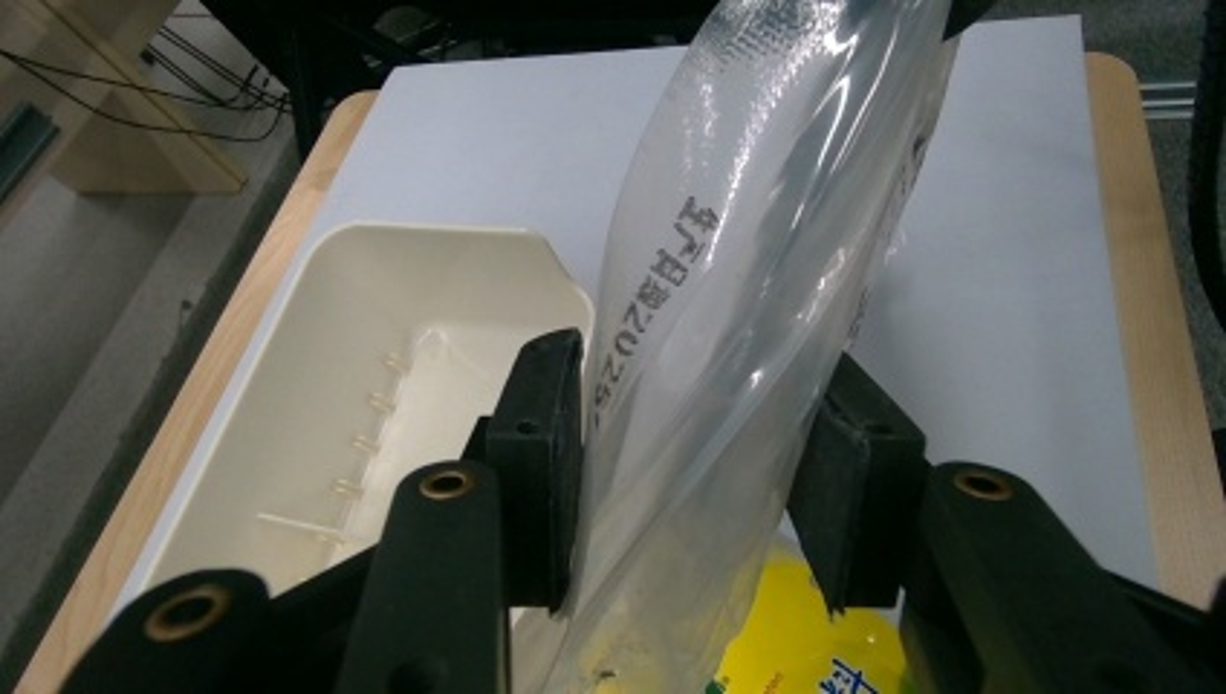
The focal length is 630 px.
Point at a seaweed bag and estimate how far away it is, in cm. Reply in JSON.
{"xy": [790, 128], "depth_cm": 7.4}
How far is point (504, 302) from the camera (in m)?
0.340
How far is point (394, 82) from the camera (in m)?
0.519
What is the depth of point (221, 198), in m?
1.507
